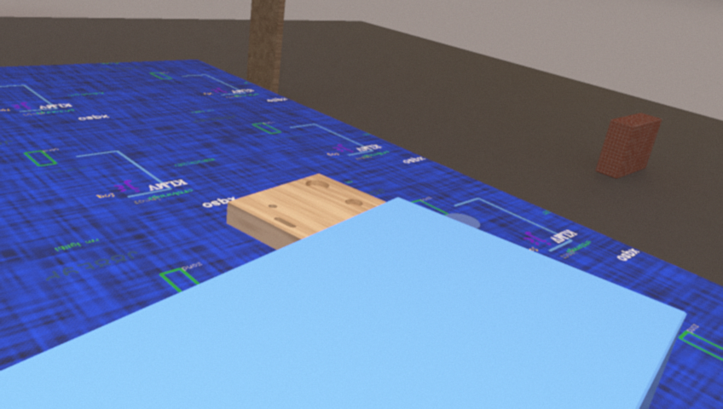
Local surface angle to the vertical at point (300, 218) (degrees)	90 deg
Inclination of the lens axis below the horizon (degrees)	23 deg
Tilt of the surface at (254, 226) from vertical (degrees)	0 deg
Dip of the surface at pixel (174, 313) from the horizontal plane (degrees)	0 deg
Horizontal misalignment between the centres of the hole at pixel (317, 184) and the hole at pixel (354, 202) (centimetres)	3.5 centimeters
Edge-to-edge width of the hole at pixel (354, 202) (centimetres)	1.2 centimeters
